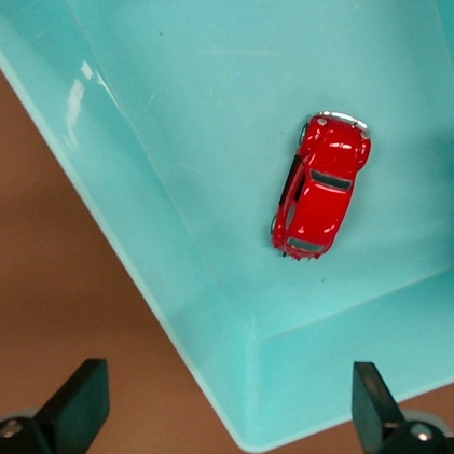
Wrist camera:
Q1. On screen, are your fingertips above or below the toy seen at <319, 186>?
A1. The fingertips appear below the toy seen at <319, 186> in the 2D image.

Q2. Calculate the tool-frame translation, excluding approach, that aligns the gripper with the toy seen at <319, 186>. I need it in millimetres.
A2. To line the gripper up with the toy seen at <319, 186> in its own frame, it should move 51 millimetres to the right and 68 millimetres up.

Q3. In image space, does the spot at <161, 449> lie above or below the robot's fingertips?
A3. In the picture, the spot at <161, 449> is below the robot's fingertips.

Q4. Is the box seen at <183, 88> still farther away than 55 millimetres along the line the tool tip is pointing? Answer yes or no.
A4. Yes.

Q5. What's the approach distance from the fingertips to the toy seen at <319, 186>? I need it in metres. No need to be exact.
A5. 0.12 metres forward.

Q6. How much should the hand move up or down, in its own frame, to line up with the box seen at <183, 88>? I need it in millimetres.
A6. For the arm to point straight at the box seen at <183, 88>, its up/down shift in the gripper's frame is 134 millimetres up.

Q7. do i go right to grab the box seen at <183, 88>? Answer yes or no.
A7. No.

